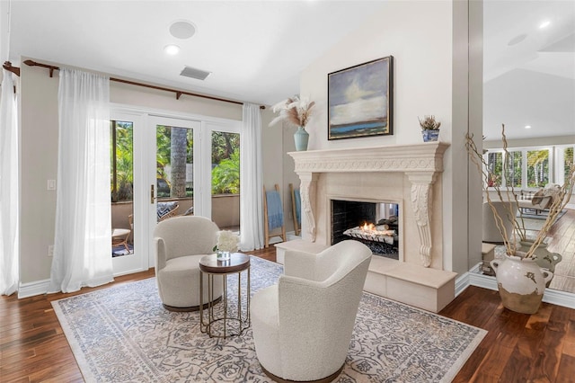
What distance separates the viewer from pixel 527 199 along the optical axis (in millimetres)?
3207

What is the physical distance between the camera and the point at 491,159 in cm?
346

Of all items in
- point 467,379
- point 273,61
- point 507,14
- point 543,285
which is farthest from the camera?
point 273,61

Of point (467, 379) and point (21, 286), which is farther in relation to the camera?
point (21, 286)

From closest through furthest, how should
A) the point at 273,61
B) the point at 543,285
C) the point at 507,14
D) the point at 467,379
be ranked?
the point at 467,379, the point at 543,285, the point at 507,14, the point at 273,61

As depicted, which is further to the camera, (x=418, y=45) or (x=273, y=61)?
(x=273, y=61)

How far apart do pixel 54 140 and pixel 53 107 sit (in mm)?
371

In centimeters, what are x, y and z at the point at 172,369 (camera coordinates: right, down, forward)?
(-76, 117, 203)

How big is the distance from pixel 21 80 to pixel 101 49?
880 millimetres

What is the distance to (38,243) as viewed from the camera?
3.40 meters

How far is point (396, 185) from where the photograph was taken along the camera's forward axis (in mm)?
3527

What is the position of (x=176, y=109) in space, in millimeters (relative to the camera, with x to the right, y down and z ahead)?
(-1596, -1182, 4445)

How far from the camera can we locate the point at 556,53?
9.68 ft

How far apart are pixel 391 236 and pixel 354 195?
0.67m

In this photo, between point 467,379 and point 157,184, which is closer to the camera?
point 467,379

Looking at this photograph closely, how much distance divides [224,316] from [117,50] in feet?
10.1

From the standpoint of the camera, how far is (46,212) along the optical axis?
3438 mm

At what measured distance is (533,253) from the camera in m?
3.00

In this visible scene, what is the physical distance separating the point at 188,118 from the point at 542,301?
15.7 feet

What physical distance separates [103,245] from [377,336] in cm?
324

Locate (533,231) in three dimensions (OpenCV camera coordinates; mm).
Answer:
(2508, 408, 3154)

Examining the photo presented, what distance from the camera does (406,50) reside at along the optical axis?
3379 mm

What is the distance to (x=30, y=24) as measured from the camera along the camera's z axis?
2928 mm
